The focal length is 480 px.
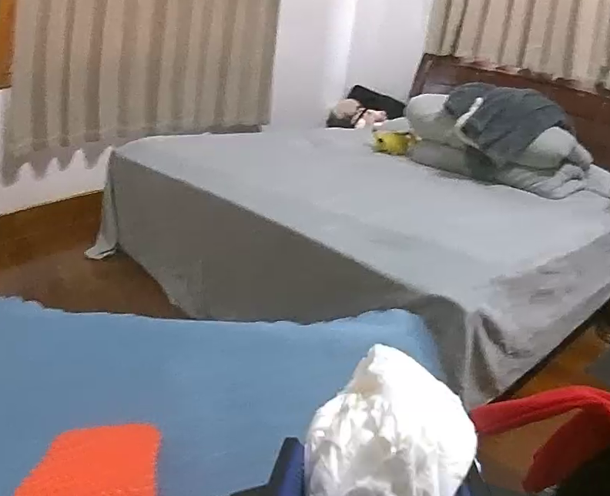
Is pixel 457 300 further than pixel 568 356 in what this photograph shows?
No

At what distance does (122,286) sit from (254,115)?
1.510 m

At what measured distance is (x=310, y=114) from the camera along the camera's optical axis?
3.260 meters

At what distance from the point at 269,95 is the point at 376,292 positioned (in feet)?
7.436

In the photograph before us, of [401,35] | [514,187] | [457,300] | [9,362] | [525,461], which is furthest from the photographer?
[401,35]

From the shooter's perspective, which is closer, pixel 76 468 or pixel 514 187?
pixel 76 468

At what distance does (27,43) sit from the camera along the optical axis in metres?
1.817

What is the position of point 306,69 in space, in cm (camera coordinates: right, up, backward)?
(-2.4, 122.5, -308.4)

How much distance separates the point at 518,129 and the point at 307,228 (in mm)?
1025

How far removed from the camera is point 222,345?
48.3 centimetres

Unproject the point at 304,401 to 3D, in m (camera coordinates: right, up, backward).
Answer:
(-0.002, -0.137, -0.409)

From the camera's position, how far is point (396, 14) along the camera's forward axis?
3.161 m

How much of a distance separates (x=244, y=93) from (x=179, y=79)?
1.451ft

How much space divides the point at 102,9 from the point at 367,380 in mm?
2500

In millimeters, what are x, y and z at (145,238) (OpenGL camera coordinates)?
(-615, 54, -1756)

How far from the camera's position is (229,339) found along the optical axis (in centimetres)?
49.6

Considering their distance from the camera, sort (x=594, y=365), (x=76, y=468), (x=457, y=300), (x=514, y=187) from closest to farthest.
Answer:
(x=76, y=468) → (x=457, y=300) → (x=594, y=365) → (x=514, y=187)

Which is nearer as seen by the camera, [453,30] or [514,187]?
[514,187]

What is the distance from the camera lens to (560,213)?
1.413 meters

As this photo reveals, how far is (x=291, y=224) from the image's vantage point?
43.31 inches

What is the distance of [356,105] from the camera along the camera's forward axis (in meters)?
3.239

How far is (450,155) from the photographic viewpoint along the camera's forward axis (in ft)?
6.149

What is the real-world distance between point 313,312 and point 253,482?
2.415 ft
